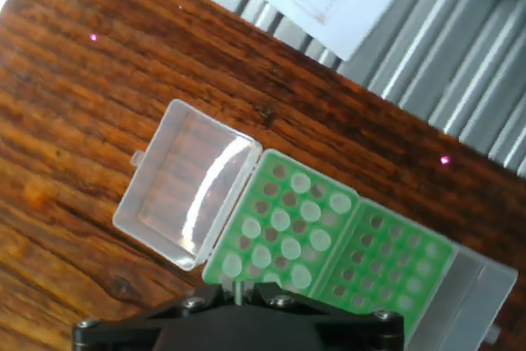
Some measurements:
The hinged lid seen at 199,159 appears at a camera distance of 0.497 metres.
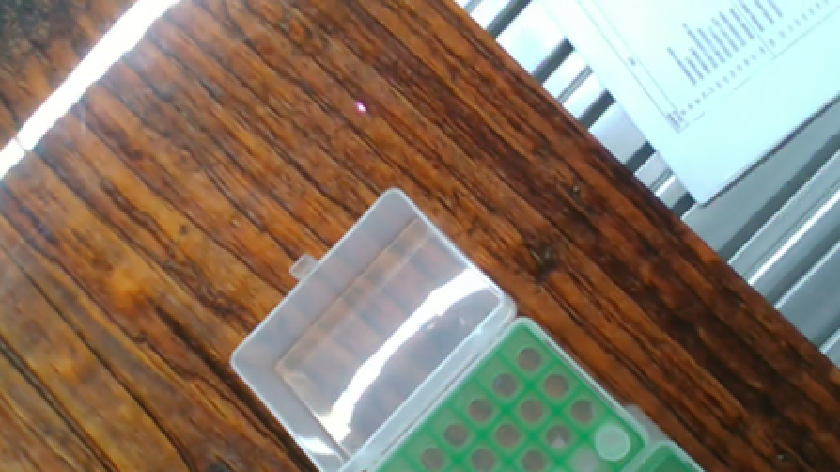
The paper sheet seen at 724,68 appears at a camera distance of 0.514 metres.
